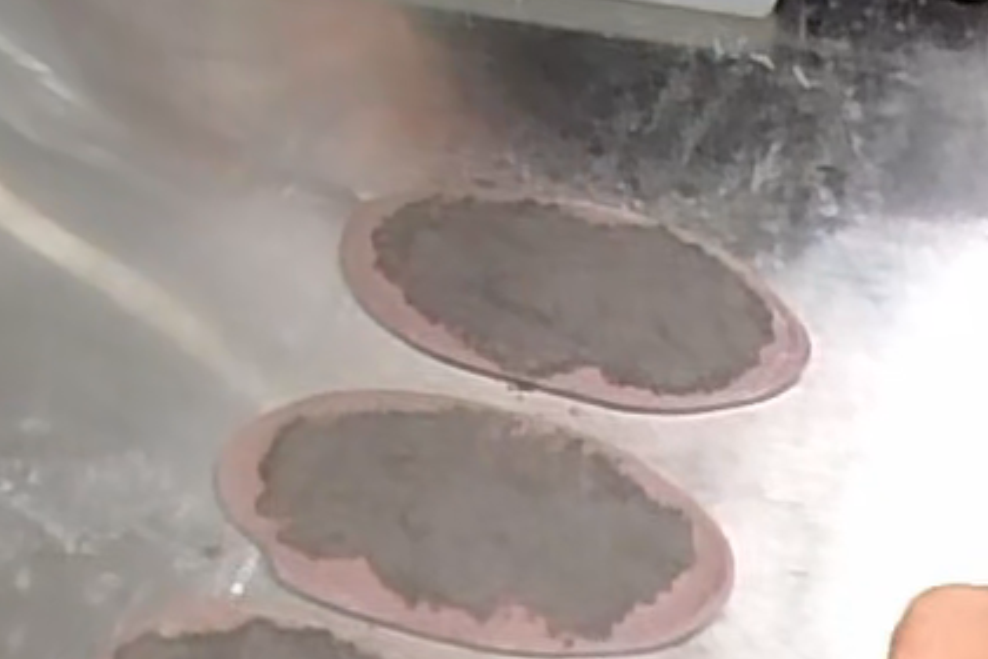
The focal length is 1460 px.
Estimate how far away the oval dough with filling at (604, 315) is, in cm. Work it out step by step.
Endpoints: (341, 238), (811, 357)
True size ≈ 20.2 cm
Apparent size = sqrt((811 - 341)^2 + (357 - 238)^2) = 485 px
Depth = focal length * true size / apparent size = 1460 * 20.2 / 485 = 60.8 cm
